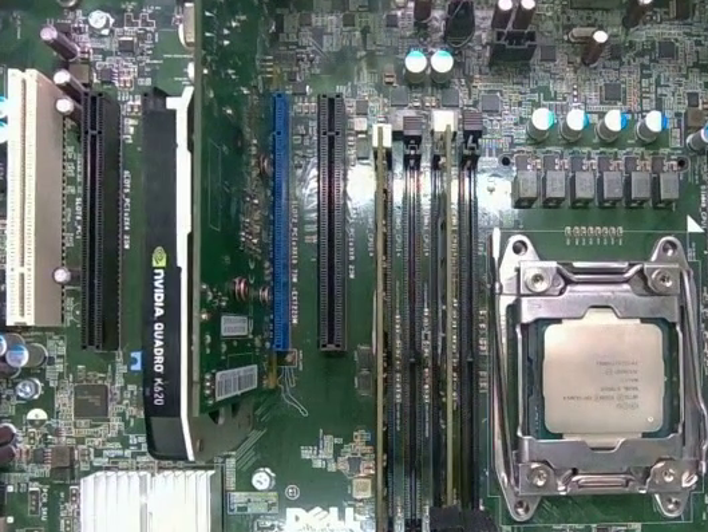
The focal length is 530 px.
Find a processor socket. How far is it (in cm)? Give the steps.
Location: (602, 375)
Edges: (604, 310), (604, 437)
Apparent size = 437 - 310 = 127 px
True size: about 4.5 cm
Distance from the camera = focal length * true size / apparent size = 530 * 4.5 / 127 = 18.8 cm
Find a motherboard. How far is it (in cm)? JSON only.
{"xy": [268, 442], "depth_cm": 19.0}
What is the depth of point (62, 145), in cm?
18.7
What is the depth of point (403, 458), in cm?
18.8
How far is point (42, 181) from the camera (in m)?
0.178
